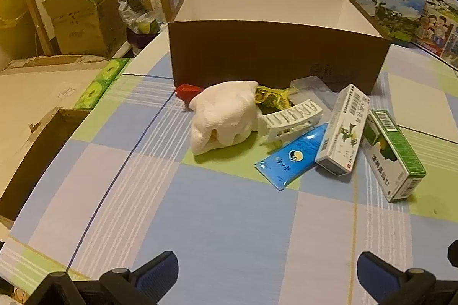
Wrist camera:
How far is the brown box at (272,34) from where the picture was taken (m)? 0.365 m
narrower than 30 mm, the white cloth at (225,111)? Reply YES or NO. NO
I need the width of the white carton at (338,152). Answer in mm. 45 mm
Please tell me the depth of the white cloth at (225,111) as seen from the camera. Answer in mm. 314 mm
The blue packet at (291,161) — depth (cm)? 35.3 cm
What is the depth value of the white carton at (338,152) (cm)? 32.9 cm
